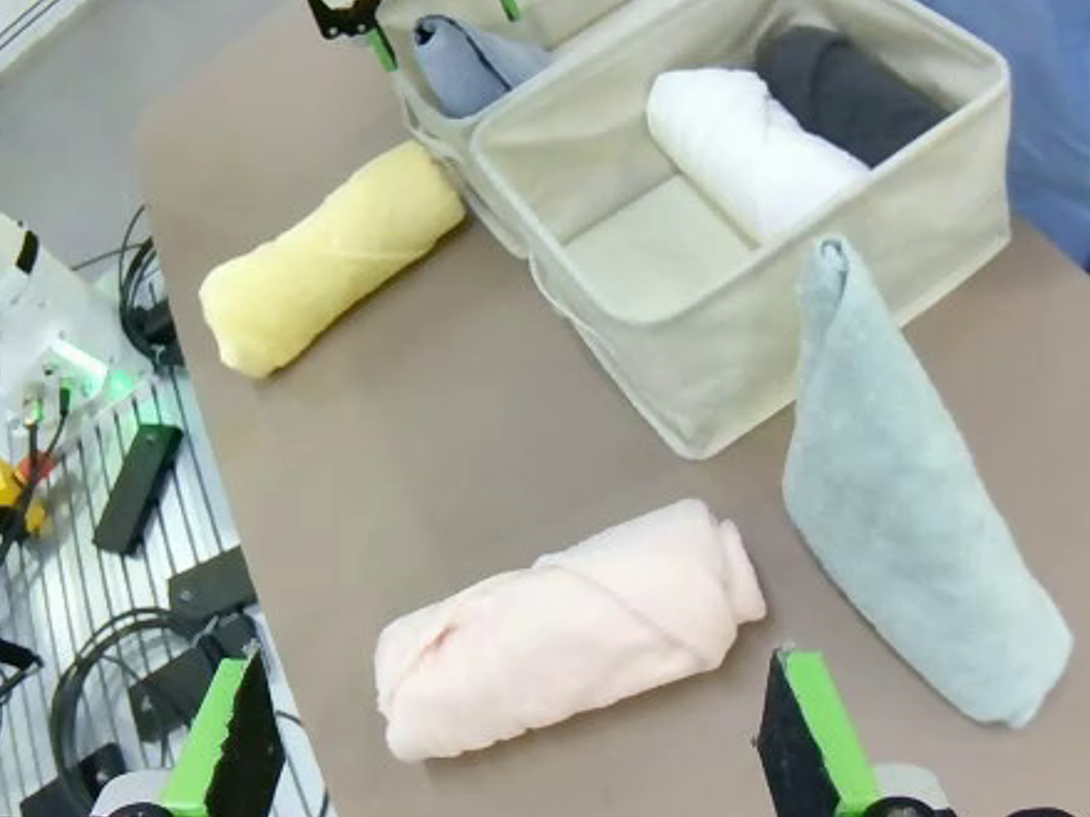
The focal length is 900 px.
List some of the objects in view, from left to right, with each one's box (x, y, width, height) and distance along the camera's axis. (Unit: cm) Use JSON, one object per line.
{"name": "yellow rolled towel", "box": [199, 142, 265, 235], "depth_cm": 67.2}
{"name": "pink rolled towel", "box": [375, 499, 390, 263], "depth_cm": 44.2}
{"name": "blue-gray rolled towel", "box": [412, 15, 139, 104], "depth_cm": 57.6}
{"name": "white rolled towel", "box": [646, 70, 223, 176], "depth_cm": 56.0}
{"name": "dark gray rolled towel", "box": [755, 27, 193, 139], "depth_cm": 54.7}
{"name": "light blue rolled towel", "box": [785, 236, 288, 492], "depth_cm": 38.3}

